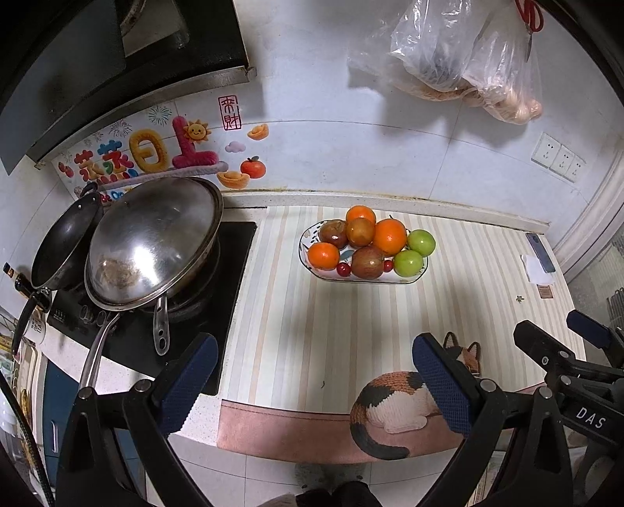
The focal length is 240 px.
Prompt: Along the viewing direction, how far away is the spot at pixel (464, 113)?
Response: 0.354m, roughly.

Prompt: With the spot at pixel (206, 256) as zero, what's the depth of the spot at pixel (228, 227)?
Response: 0.197m more distance.

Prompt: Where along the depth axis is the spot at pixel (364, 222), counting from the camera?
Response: The spot at pixel (364, 222) sits about 0.444m away.

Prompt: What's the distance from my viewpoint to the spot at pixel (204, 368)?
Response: It's roughly 0.097m from the lens.

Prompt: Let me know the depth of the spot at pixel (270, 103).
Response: 0.389m, roughly.

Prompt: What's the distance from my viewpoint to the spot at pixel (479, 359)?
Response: 0.376m, roughly.

